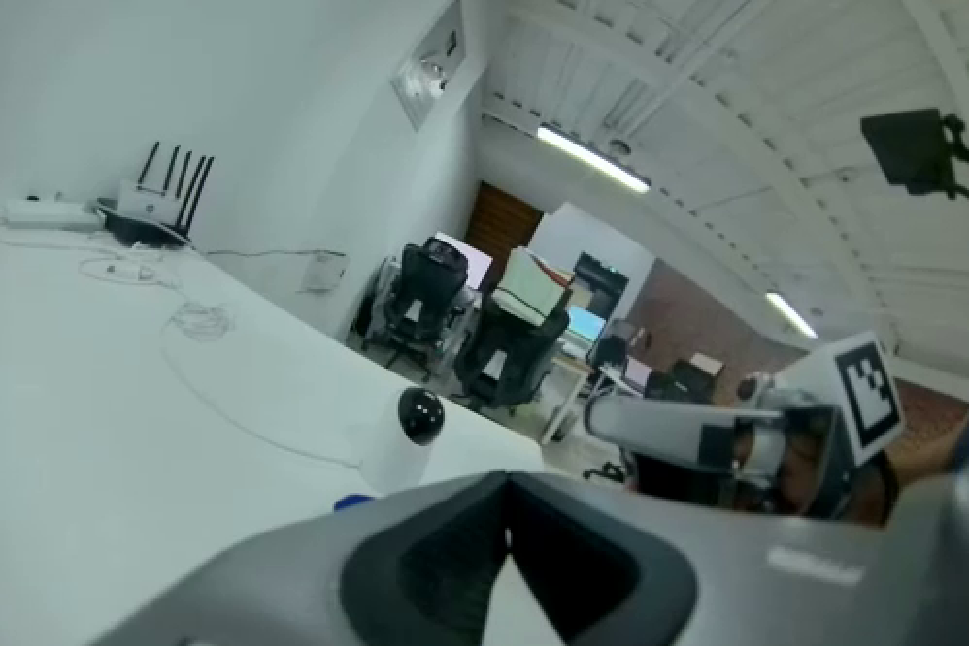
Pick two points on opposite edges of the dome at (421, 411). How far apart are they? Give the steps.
Real size ≈ 5.7 cm
Opposite edges: (421, 388), (421, 445)
Size in pixels = 445 − 388 = 57 px
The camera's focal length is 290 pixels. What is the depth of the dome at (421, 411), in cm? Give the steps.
Depth = focal length × real size ÷ size in pixels = 290 × 5.7 ÷ 57 = 29.0 cm
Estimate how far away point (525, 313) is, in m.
1.46
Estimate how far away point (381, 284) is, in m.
2.46
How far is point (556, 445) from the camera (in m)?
2.35
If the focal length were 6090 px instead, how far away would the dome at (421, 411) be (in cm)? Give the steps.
Depth = focal length × real size ÷ size in pixels = 6090 × 5.7 ÷ 57 = 609.0 cm
